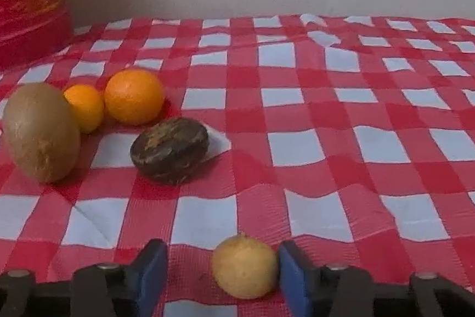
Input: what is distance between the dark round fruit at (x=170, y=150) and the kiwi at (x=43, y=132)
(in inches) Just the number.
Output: 2.7
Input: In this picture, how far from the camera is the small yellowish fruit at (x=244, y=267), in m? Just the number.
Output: 0.147
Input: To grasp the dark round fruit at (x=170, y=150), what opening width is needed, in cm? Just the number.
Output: 4.2
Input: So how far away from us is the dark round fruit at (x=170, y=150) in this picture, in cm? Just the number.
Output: 20.4
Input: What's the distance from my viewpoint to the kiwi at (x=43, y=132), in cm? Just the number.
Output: 19.7
